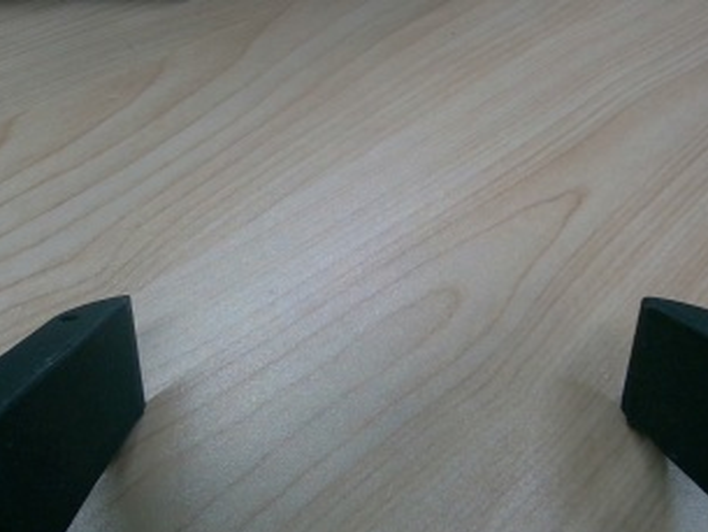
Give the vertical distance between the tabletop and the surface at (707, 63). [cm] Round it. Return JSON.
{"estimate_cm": 0}
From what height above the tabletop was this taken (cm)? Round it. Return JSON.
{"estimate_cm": 9}
